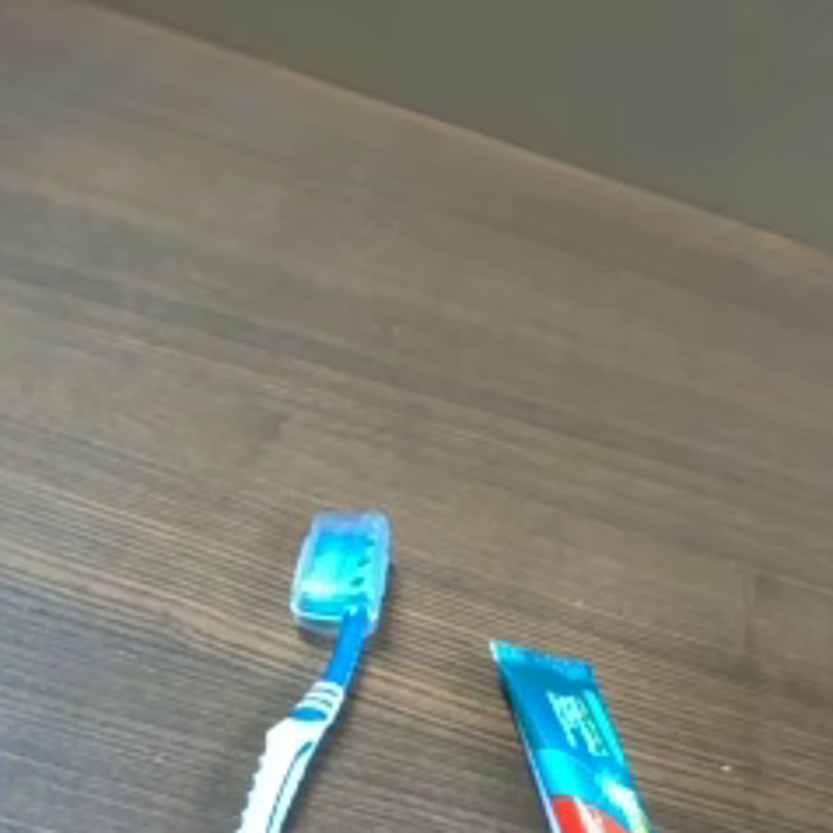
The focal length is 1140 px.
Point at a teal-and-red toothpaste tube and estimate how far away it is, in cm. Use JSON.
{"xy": [607, 831], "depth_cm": 25.8}
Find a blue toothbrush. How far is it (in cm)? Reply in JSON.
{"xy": [351, 537], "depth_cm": 31.5}
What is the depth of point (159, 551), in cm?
31.1
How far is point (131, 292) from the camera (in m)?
0.404
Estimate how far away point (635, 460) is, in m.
0.409
